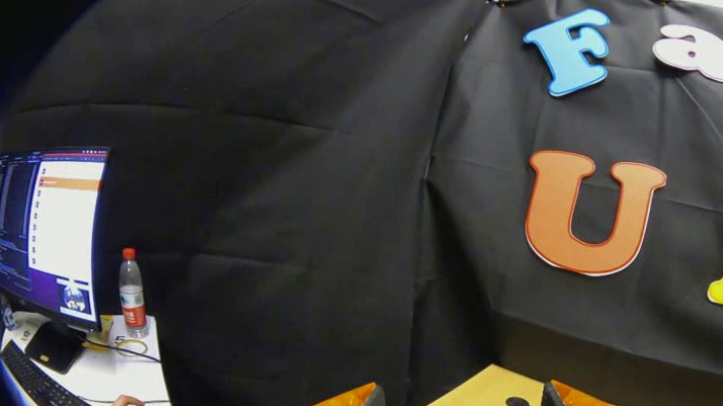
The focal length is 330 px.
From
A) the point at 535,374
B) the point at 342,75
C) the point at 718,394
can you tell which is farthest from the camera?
the point at 342,75

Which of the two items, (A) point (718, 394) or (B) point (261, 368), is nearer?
(A) point (718, 394)

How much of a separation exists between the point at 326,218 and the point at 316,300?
230 millimetres

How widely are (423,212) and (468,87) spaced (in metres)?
0.427

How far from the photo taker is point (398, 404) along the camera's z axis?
2.716 feet

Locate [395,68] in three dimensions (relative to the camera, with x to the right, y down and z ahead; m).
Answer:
(0.061, -0.417, 0.820)

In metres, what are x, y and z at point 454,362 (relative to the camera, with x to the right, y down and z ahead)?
(0.241, 0.518, 0.792)

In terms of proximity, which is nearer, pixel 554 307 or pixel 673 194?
pixel 673 194

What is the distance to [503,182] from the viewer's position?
749 mm

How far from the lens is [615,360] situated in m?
0.433

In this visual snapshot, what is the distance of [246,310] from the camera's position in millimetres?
728

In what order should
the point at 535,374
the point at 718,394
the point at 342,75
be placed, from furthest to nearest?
the point at 342,75 > the point at 535,374 > the point at 718,394

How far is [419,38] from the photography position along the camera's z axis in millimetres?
836

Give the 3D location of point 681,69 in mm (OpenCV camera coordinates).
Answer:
(672, -425, 420)

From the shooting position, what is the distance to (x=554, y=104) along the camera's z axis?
0.703m

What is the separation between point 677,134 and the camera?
432 mm

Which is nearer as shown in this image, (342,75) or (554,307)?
(554,307)

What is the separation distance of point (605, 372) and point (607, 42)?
3.204 feet

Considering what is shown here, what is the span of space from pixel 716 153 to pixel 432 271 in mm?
791

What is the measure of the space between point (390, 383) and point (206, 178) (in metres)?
0.806

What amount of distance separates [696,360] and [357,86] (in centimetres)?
105.8

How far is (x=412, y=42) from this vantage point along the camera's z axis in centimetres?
82.8

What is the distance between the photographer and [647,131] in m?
0.493
